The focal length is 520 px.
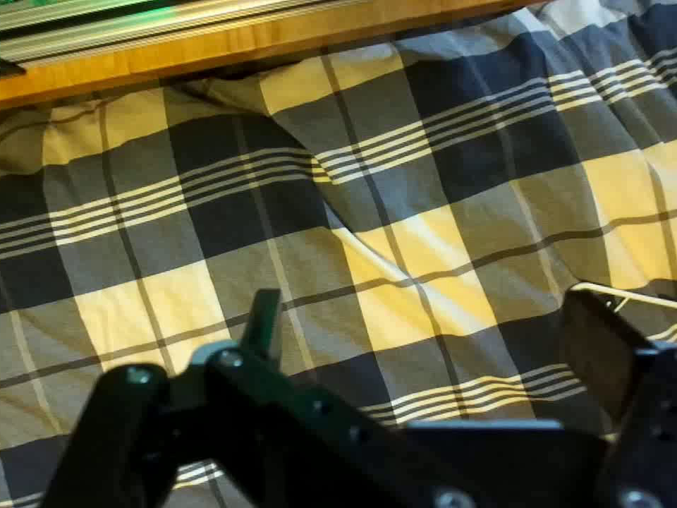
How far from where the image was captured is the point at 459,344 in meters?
0.599

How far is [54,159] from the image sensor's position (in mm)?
587

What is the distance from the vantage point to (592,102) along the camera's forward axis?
567mm

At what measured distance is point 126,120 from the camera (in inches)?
22.94

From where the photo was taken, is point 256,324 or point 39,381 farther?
point 39,381

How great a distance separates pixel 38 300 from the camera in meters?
0.587

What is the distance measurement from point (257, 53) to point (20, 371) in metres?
0.452

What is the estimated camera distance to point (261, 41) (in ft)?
1.662

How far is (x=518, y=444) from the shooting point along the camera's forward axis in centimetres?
9.3

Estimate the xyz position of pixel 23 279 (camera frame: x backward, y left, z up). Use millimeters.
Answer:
(-585, 364, -29)

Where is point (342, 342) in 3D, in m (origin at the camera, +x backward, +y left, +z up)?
(-0.596, -0.004, -0.102)

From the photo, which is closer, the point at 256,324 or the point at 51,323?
the point at 256,324

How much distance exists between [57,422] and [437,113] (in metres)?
0.564

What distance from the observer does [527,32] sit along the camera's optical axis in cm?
57.9

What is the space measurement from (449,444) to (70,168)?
1.984ft

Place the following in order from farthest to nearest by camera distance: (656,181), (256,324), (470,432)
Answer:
(656,181)
(256,324)
(470,432)

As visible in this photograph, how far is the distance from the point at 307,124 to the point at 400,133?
10.2cm

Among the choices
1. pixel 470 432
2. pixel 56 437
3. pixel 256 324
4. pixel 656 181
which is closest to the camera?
pixel 470 432

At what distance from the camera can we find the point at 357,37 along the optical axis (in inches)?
21.20

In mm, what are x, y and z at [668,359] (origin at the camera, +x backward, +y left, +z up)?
(-119, -74, -24)

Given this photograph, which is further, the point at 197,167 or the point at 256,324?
the point at 197,167

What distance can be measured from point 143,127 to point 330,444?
1.879 feet

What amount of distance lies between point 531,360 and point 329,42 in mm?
416
